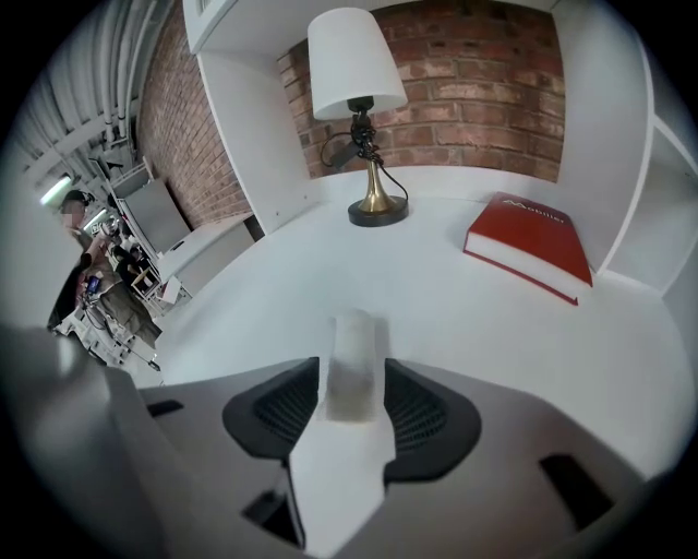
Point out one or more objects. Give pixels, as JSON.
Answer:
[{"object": "small white block", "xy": [354, 359]}]

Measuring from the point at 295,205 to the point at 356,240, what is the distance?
301 mm

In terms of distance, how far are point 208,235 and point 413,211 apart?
1115 millimetres

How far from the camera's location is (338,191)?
475 mm

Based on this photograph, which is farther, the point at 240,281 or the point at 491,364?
the point at 240,281

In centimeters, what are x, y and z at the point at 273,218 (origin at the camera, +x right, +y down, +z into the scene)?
(-21.1, -16.3, 40.8)

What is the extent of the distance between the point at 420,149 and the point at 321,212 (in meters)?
0.331

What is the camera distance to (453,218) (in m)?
0.274

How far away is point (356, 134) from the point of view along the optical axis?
0.232 metres

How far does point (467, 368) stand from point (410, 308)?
0.076m

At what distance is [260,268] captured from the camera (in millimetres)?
286

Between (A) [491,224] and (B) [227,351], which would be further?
(A) [491,224]

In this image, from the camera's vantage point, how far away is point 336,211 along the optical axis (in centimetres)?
41.7

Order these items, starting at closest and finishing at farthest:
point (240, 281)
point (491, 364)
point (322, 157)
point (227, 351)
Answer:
point (491, 364) → point (227, 351) → point (240, 281) → point (322, 157)

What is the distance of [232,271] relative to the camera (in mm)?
306

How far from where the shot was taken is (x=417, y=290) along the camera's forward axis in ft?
0.575

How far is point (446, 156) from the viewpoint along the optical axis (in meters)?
0.344

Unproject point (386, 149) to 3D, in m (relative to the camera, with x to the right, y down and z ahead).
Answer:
(0.105, -0.379, 0.400)
